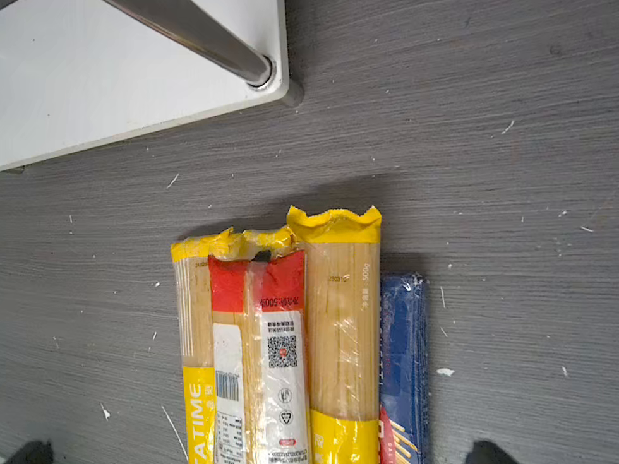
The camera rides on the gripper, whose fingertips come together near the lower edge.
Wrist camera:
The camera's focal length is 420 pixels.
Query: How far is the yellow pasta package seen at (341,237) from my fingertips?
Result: The Euclidean distance from the gripper fingertips to the yellow pasta package seen at (341,237) is 261 millimetres.
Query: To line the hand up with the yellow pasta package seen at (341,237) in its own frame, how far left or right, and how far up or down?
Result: In gripper coordinates, pointing the fingers straight at the yellow pasta package seen at (341,237) calls for a shift of 55 millimetres to the right and 81 millimetres down.
